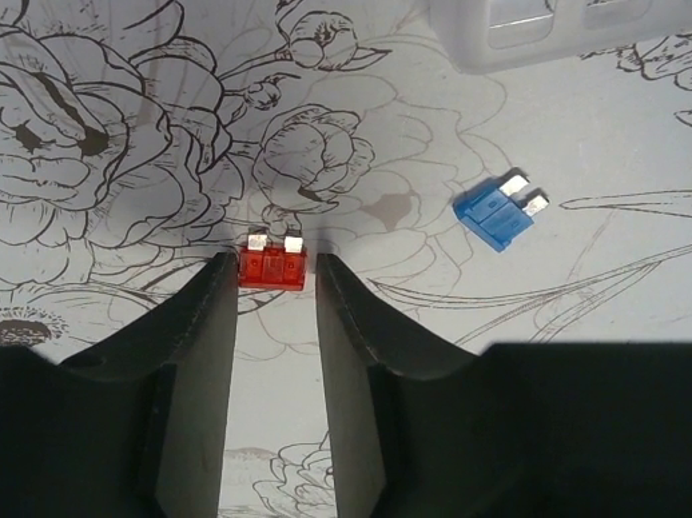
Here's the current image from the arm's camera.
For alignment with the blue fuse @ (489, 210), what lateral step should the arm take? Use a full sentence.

The arm's lateral step to align the jaws with the blue fuse @ (489, 210) is 6.0 cm to the right.

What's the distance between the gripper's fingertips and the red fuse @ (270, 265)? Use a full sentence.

The gap between the jaw tips and the red fuse @ (270, 265) is about 0.3 cm.

